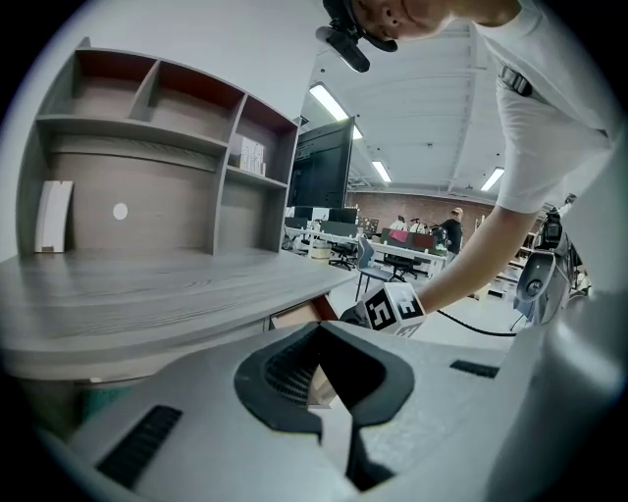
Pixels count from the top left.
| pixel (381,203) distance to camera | 449.9 centimeters |
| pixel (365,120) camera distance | 211.9 centimeters |
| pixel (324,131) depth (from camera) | 101.0 centimeters |
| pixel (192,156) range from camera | 36.6 centimeters |
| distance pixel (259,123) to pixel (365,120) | 266.6 centimeters |
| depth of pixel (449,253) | 240.2 centimeters |
